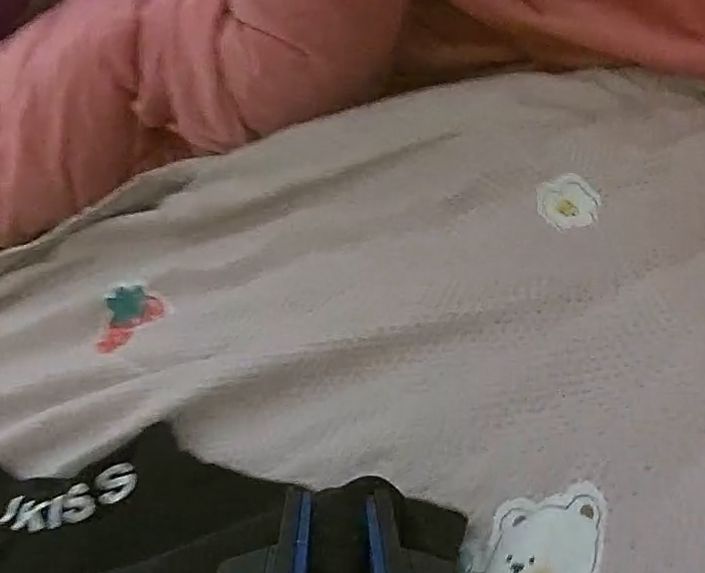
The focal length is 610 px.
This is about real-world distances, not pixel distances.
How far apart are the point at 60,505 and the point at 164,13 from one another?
349 mm

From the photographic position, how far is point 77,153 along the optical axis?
461 mm

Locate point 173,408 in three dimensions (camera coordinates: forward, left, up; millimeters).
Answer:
(297, 91, -61)

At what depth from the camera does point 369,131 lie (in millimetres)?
399

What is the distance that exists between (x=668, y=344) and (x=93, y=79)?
0.435 meters

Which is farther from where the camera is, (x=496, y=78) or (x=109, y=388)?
(x=496, y=78)

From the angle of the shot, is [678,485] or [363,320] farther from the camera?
[363,320]

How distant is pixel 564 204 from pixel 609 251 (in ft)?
0.146

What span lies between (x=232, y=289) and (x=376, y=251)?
3.64 inches

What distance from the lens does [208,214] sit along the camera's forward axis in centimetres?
42.9

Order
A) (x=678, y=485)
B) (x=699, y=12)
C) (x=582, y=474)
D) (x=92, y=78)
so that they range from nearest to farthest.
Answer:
(x=678, y=485) → (x=582, y=474) → (x=699, y=12) → (x=92, y=78)

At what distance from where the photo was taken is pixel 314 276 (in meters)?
0.351

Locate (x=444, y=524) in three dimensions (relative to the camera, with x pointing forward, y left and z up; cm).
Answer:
(20.5, -3.4, -8.5)

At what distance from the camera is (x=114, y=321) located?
0.396 metres

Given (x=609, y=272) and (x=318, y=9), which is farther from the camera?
(x=318, y=9)

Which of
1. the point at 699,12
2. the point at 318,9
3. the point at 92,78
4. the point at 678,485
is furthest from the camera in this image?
the point at 92,78

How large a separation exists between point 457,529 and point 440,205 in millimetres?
202

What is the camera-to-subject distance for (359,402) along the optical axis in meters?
0.268

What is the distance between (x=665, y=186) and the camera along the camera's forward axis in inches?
11.60

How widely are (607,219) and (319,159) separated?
195 millimetres

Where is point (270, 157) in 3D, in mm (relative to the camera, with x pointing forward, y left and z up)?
(419, 56, 91)

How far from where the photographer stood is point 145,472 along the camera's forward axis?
0.271m

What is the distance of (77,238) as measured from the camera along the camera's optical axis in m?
0.474
